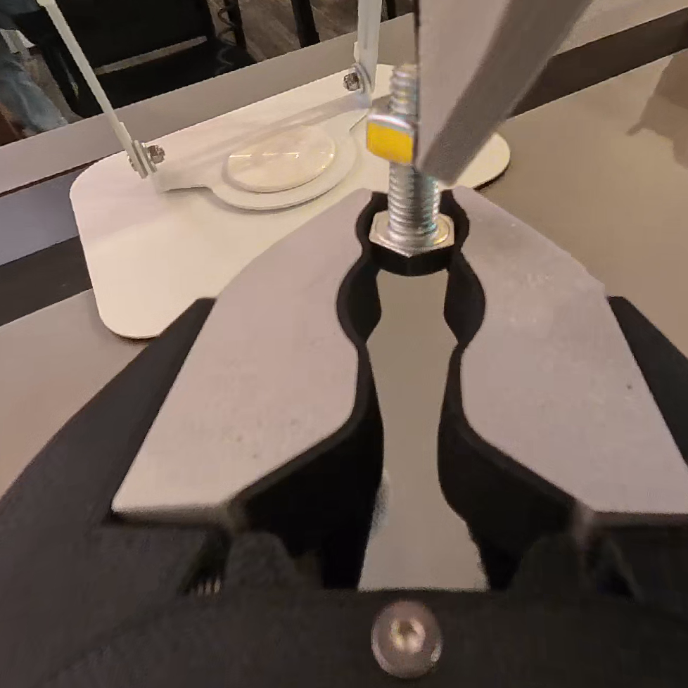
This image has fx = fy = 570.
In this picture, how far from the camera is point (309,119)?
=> 34.2cm.
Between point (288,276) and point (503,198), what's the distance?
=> 21.2cm.
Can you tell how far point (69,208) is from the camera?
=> 34.1cm.
